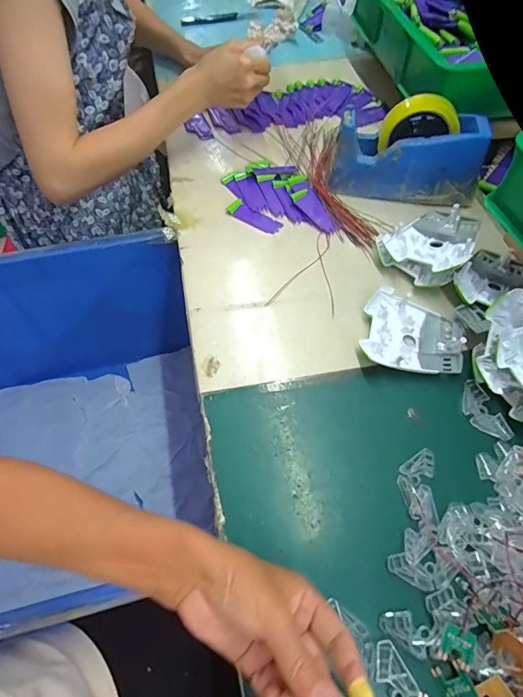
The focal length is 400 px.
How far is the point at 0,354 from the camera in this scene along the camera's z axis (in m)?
0.771

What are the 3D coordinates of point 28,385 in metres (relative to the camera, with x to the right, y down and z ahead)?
(-0.487, 0.077, 0.837)

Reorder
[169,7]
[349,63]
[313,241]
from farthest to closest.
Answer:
[169,7] > [349,63] > [313,241]

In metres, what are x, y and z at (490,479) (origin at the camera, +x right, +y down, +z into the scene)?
(0.220, 0.126, 0.385)

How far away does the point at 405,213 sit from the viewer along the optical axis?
58.0 cm

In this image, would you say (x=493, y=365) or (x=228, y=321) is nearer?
(x=493, y=365)

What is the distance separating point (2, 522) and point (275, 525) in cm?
21.6

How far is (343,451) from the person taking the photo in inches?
15.83

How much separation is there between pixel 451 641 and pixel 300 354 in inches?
11.10

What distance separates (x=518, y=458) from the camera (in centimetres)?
38.4

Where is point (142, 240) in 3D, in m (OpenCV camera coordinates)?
(-0.182, -0.165, 0.612)

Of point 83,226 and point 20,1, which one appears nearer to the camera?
point 20,1

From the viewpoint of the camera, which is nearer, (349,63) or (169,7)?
(349,63)

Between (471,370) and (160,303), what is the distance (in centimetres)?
54.2

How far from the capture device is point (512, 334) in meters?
0.403

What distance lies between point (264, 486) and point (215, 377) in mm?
124

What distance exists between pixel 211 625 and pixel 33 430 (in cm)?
67.4

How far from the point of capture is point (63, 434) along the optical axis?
79.7 centimetres

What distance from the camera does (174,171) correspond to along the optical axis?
23.66 inches

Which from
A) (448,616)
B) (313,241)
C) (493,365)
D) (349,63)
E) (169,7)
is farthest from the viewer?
(169,7)

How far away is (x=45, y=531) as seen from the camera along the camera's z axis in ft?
0.955

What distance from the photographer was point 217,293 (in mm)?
489

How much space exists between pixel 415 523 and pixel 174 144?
0.622 meters
